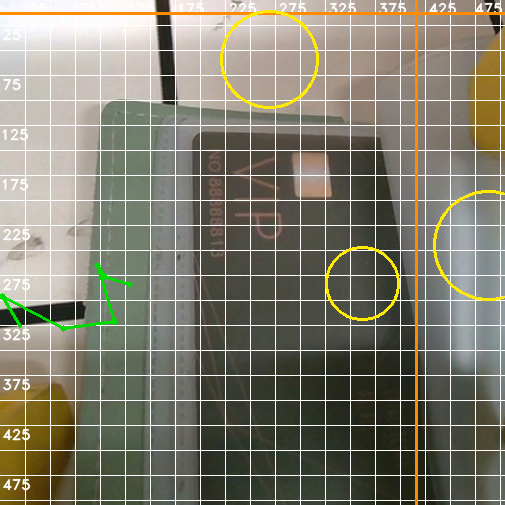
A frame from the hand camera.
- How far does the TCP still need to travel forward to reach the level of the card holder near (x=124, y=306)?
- 10 millimeters
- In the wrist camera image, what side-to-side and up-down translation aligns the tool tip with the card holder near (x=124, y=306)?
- left 32 millimeters / up 17 millimeters
